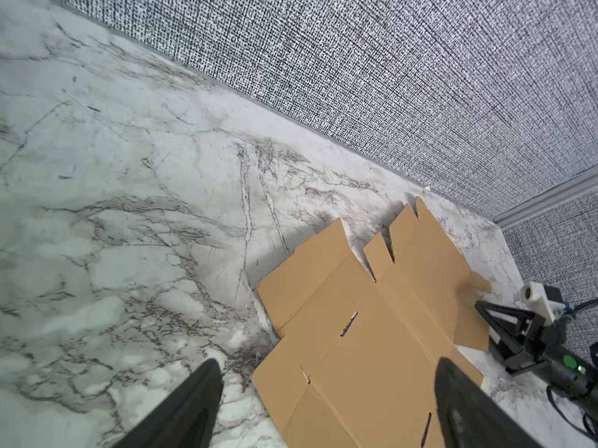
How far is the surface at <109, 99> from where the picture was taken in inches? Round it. 10 in.
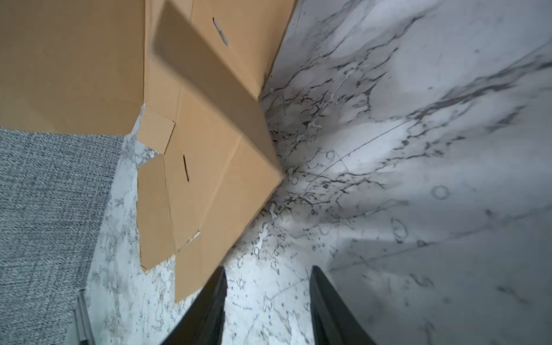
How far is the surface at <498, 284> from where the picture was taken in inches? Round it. 3 in.
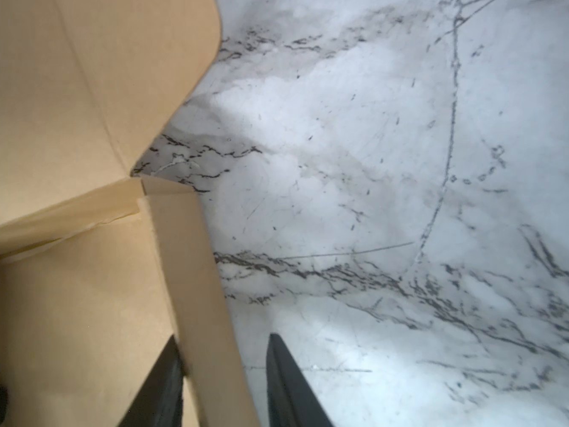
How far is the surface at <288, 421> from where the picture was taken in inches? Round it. 3 in.
